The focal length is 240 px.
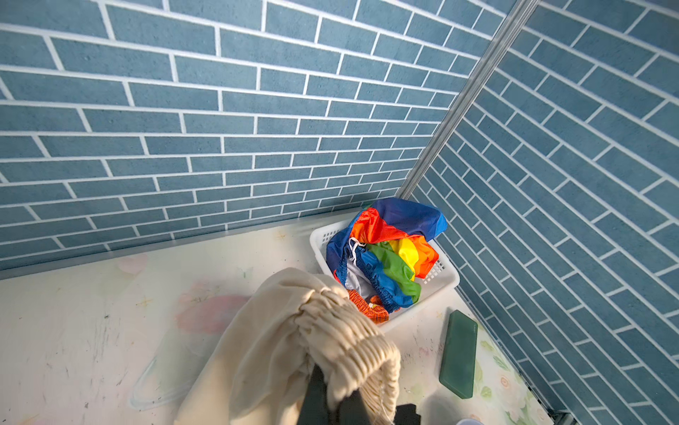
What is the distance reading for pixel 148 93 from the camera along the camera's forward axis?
13.63 inches

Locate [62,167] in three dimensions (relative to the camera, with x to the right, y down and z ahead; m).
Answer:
(-0.414, -0.091, 0.366)

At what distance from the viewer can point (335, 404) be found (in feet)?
0.237

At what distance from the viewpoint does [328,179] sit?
70.0cm

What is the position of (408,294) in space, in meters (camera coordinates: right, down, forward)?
(0.170, 0.134, 0.528)

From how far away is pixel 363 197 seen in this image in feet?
2.853

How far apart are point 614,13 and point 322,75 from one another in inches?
21.31

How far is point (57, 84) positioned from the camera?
0.295m

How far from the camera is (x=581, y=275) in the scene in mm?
537

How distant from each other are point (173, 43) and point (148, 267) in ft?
1.371

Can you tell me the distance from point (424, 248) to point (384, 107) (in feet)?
1.122

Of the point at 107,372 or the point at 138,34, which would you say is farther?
the point at 107,372

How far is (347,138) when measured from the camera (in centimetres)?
61.4

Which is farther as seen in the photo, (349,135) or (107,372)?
(349,135)

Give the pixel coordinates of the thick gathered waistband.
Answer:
[341,331]

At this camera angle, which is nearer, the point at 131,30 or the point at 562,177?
the point at 131,30

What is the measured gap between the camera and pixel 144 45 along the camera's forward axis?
1.000 feet

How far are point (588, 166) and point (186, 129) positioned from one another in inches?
31.44
